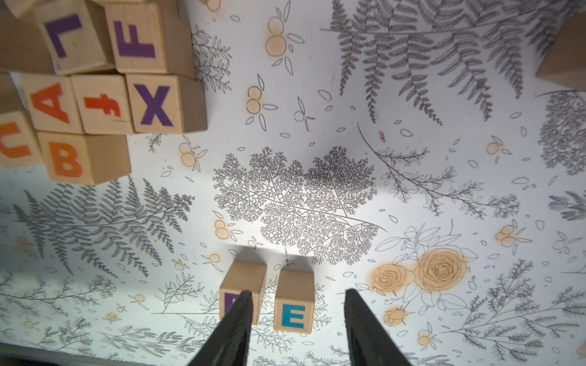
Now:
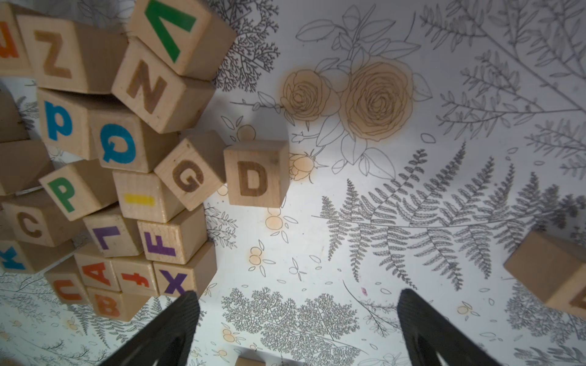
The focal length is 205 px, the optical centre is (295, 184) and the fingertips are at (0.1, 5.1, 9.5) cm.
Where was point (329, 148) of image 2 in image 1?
out of view
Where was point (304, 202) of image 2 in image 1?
[311, 11]
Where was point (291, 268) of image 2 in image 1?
[297, 114]
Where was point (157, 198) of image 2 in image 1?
out of view
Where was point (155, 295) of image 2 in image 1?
[129, 129]
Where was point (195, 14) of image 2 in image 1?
out of view
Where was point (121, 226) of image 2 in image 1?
[83, 13]
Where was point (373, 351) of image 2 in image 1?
[393, 227]
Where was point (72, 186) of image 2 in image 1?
out of view
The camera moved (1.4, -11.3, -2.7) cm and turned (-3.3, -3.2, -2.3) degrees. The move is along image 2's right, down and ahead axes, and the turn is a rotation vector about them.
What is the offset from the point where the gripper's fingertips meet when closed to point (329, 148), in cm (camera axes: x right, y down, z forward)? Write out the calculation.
In image 1: out of view, so can't triangulate
Depth by eye ≈ 12.7 cm
Right of the camera = (x - centre x) · depth / focal length = (329 - 295) · 12.7 / 205 = 2.1 cm
Down from the camera = (y - centre y) · depth / focal length = (148 - 184) · 12.7 / 205 = -2.2 cm
Offset = (right, down, depth) - fingertips = (2.1, -2.2, 12.7) - (0.1, 5.1, 9.5) = (2.0, -7.3, 3.2) cm
Between the fingers? no
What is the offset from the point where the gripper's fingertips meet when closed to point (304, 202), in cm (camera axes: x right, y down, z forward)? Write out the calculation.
In image 1: (311, 11)
Lens distortion: small
Without the rotation = (311, 11) rotated by (3.3, 3.2, 2.3) degrees = (331, -11)
Parallax in y = -11 - 202 = -213 px
Pixels from centre = -11 - 184 = -195 px
Depth = (focal length · move down - pixels from centre · move ahead) / parallax = (205 · (-11.3) - (-195) · (-2.7)) / (-213) = (-2316.5 - 526.5) / (-213) = -2843 / (-213) = 13.3 cm
Right of the camera = (x - centre x) · depth / focal length = (304 - 295) · 13.3 / 205 = 0.6 cm
Down from the camera = (y - centre y) · depth / focal length = (202 - 184) · 13.3 / 205 = 1.2 cm
Offset = (right, down, depth) - fingertips = (0.6, 1.2, 13.3) - (0.1, 5.1, 9.5) = (0.5, -3.9, 3.8) cm
Between the fingers? no
